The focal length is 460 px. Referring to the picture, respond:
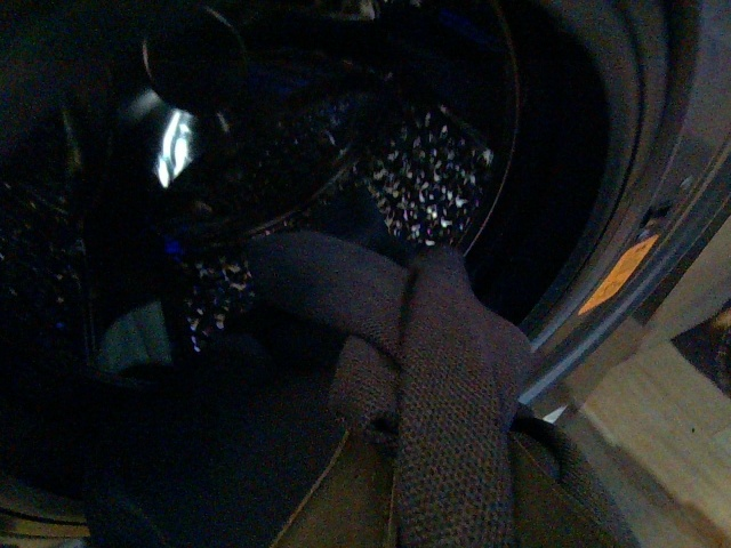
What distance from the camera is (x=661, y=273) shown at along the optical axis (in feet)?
1.194

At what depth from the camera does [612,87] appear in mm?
203

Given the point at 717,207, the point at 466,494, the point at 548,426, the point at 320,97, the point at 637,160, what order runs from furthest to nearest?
1. the point at 320,97
2. the point at 717,207
3. the point at 637,160
4. the point at 548,426
5. the point at 466,494

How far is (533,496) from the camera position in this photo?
0.206ft

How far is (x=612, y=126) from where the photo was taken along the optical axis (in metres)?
0.225

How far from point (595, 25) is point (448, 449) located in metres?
0.176

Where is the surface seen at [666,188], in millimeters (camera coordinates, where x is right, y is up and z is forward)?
(185, 56, 276)

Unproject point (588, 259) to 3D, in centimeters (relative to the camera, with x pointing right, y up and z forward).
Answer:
(14.9, 1.4, 30.1)

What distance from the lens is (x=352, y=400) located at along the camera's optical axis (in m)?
0.076

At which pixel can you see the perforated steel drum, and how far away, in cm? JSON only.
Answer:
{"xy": [433, 183], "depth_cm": 57.9}

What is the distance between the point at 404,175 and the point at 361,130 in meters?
0.091

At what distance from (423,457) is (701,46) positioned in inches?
8.93

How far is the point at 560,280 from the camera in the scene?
1.058 feet

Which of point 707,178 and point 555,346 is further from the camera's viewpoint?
point 555,346

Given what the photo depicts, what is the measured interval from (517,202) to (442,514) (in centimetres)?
32.9

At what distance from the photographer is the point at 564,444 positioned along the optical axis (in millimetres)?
84

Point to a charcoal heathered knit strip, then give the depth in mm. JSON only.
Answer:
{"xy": [446, 377], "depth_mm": 75}

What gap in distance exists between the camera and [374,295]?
0.097 meters

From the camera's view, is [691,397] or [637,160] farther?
[691,397]
